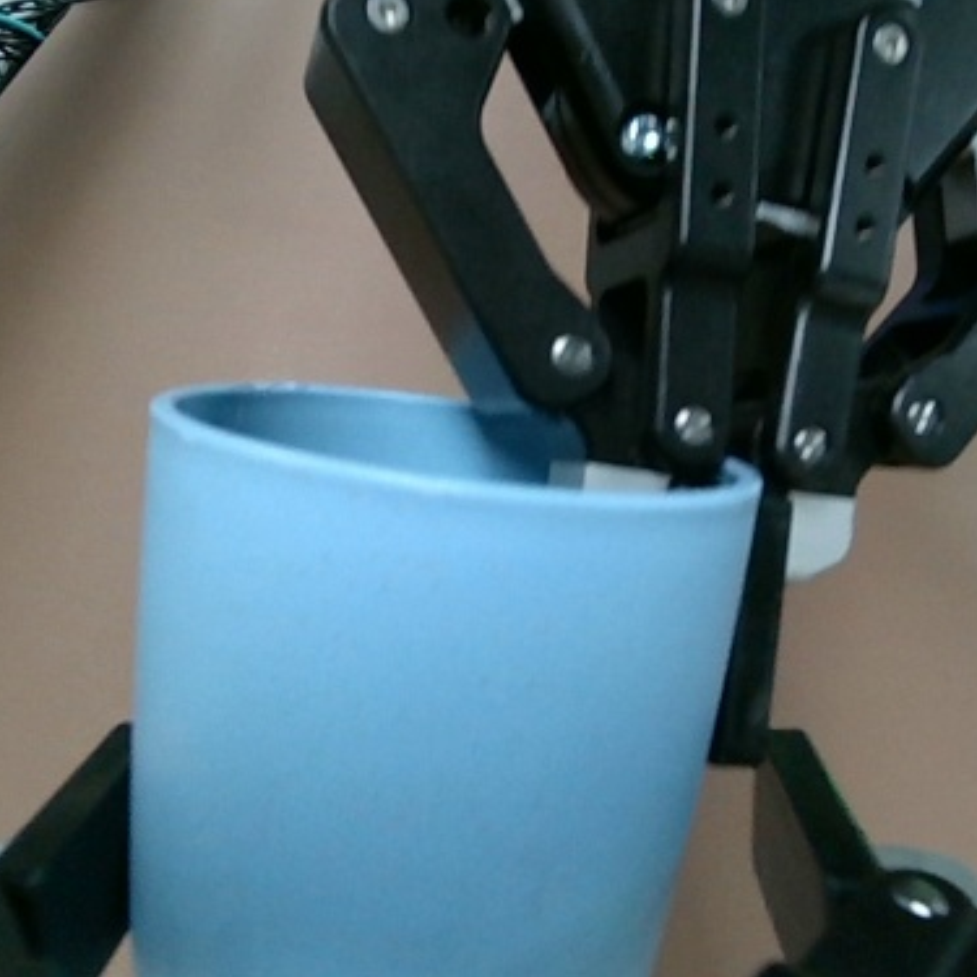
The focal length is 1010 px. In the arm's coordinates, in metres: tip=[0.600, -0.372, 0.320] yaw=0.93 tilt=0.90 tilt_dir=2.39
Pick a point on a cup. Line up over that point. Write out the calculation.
Cup: pixel (428, 665)
Where the gripper would land: (468, 747)
Gap right in the picture ≈ -0.008 m
Gap up in the picture ≈ -0.016 m (measured parallel to the ground, though from here the point appears above the landing spot)
Picture right, in the arm's axes = (cos(yaw), sin(yaw)) = (cos(0.93), sin(0.93)) = (0.598, 0.802)
Picture up, in the arm's axes = (-sin(yaw), cos(yaw)) = (-0.802, 0.598)
Move = gap right · picture right + gap up · picture up = -0.008 · (0.598, 0.802) + (-0.016) · (-0.802, 0.598) = (0.008, -0.016) m
Target = tip + move = (0.600, -0.372) + (0.008, -0.016) = (0.608, -0.388) m
Length of the move = √(0.008² + (-0.016)²) = 0.018 m
Lined up before moving (within 0.02 m)? 0.018 < 0.02, so yes
